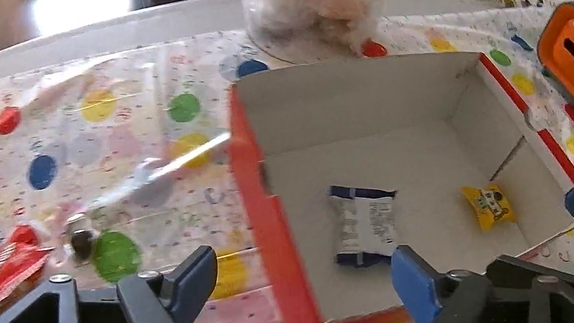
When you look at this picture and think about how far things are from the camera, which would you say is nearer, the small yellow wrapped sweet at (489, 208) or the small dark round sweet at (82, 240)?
small dark round sweet
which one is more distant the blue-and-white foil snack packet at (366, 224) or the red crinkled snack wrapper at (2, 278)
blue-and-white foil snack packet
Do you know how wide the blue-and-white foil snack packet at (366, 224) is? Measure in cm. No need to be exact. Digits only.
5
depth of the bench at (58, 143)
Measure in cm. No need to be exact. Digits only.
39
